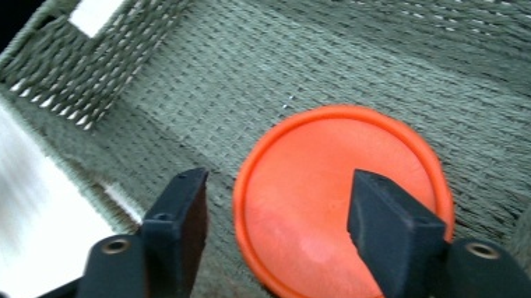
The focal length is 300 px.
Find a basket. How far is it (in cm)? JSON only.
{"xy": [148, 101], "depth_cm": 34.0}
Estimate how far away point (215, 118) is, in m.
0.300
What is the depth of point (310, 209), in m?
0.220
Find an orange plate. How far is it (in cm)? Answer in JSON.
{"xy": [336, 139], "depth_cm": 22.9}
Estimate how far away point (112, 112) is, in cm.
35.3
